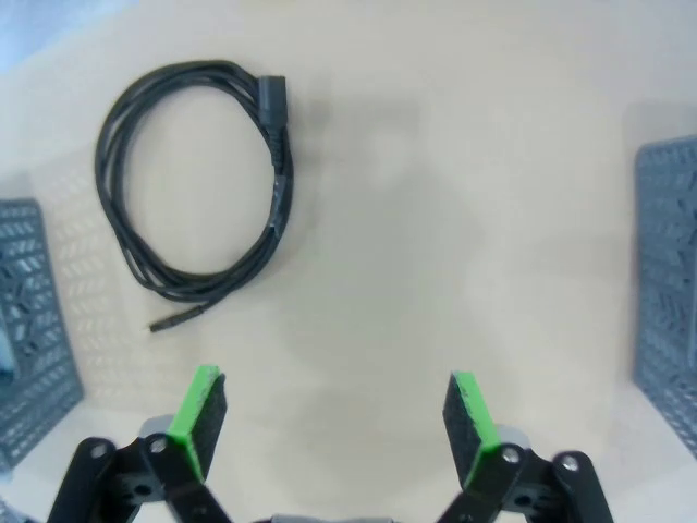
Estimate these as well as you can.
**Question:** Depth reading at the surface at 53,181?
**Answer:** 26.9 centimetres.

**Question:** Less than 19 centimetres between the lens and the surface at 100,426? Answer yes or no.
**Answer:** No.

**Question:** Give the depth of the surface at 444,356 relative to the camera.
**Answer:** 27.0 centimetres.

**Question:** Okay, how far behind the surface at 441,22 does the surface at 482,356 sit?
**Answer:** 4.6 centimetres.

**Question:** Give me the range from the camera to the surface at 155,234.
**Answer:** 27.0 centimetres.

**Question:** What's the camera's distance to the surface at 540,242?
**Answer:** 24.6 centimetres.

